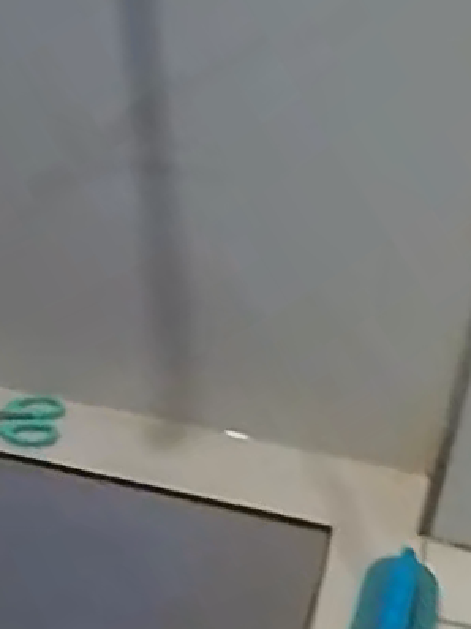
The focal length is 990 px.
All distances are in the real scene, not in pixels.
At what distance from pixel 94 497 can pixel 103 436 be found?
0.057 metres

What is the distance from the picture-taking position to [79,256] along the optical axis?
872 mm

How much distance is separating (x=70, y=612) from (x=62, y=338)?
10.18 inches

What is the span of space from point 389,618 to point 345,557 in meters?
0.121

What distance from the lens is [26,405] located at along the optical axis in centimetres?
84.3

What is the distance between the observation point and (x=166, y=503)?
787mm

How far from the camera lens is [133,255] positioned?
0.890 metres

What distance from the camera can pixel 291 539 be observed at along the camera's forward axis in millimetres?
770

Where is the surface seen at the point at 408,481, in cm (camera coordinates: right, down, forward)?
(13.7, 13.2, 77.2)

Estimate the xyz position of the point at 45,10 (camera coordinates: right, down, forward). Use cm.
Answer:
(-15.2, -24.0, 81.5)

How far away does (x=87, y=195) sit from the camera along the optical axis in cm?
80.9

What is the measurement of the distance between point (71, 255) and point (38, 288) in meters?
0.050

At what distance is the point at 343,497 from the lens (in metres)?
0.767

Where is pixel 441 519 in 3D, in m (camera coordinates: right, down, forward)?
(0.155, 0.154, 0.734)

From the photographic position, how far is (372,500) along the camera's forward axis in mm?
763

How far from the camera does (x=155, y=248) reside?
2.917 feet
